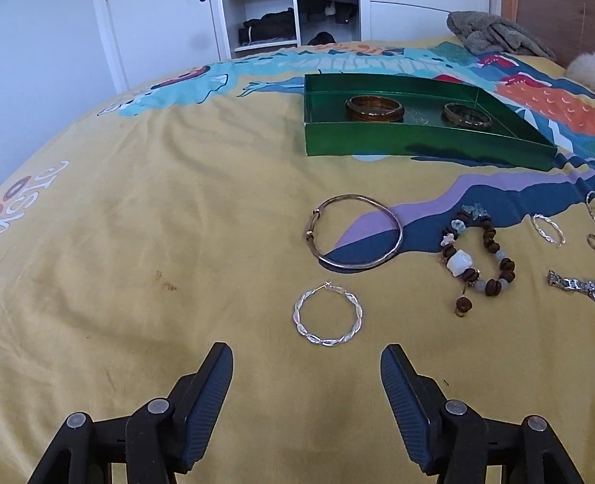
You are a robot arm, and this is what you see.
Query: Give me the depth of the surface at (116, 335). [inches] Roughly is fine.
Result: 6 inches
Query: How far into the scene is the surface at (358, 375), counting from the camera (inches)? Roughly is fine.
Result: 5 inches
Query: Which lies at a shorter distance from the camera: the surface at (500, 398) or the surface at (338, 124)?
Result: The surface at (500, 398)
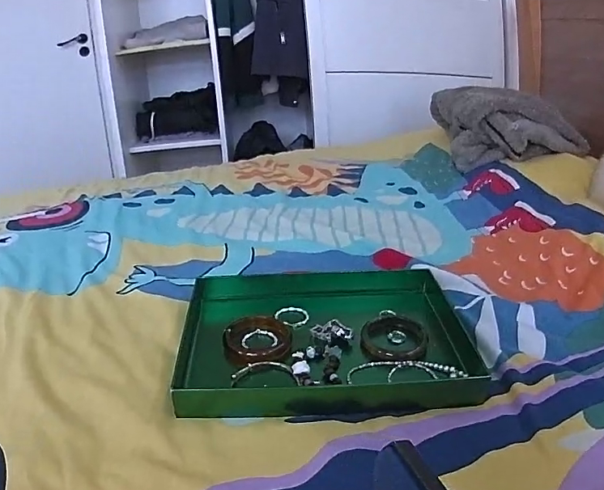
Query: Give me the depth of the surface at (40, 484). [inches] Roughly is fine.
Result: 13 inches
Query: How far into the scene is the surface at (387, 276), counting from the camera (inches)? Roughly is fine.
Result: 25 inches
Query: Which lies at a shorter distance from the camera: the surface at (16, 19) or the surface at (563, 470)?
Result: The surface at (563, 470)
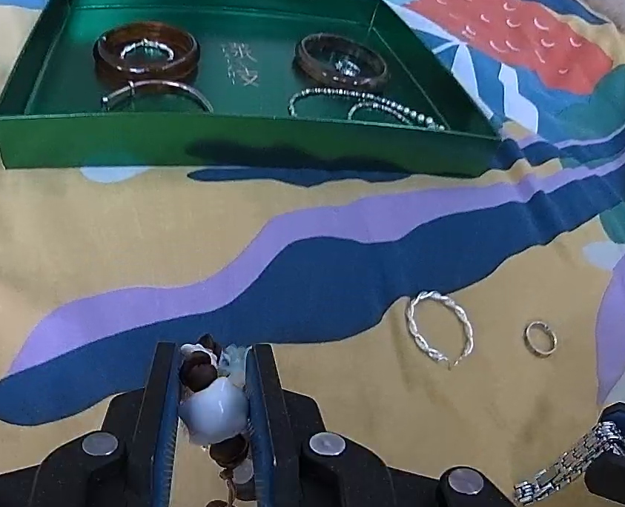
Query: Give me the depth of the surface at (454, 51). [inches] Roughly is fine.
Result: 15 inches
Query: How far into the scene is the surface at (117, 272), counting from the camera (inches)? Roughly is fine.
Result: 7 inches
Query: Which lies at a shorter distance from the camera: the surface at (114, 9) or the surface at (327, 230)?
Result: The surface at (327, 230)
